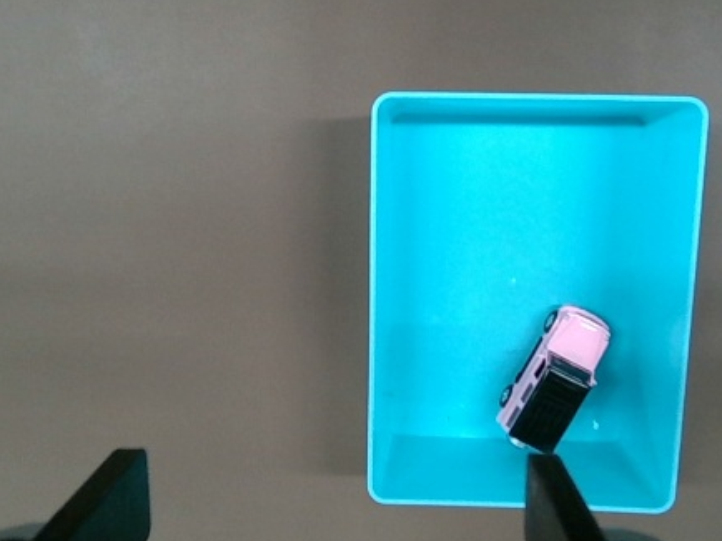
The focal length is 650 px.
What is the depth value of the surface at column 318, row 143 (centimeters)?

By my estimate, the surface at column 318, row 143 is 56.6 cm from the camera.

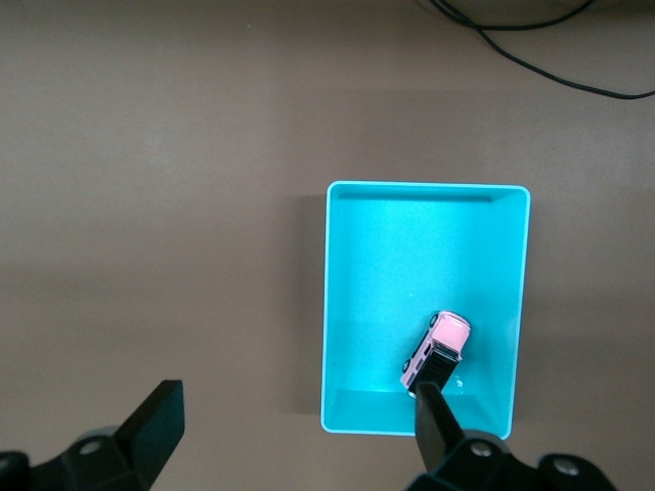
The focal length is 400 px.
What is the depth value of the surface at column 93, row 134 (centimeters)?

By my estimate, the surface at column 93, row 134 is 58.0 cm from the camera.

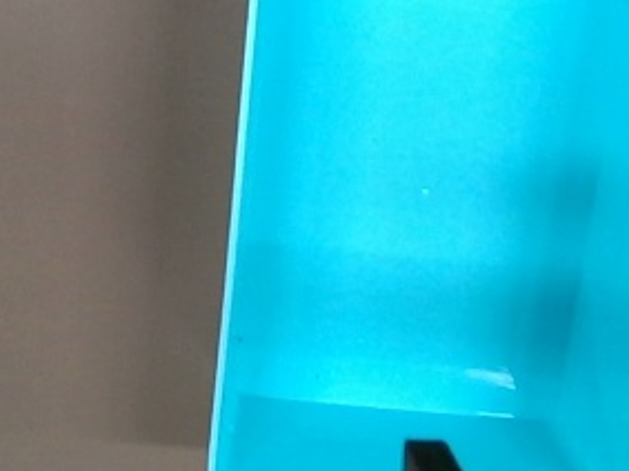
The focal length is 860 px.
What is the depth value of the surface at column 561, row 118 (centimeters)?

By my estimate, the surface at column 561, row 118 is 54.8 cm from the camera.

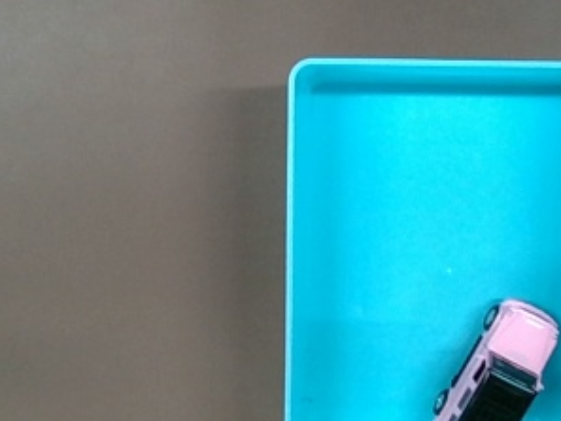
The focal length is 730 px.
What is the depth value of the surface at column 267, row 352 (centimeters)?

By my estimate, the surface at column 267, row 352 is 59.7 cm from the camera.

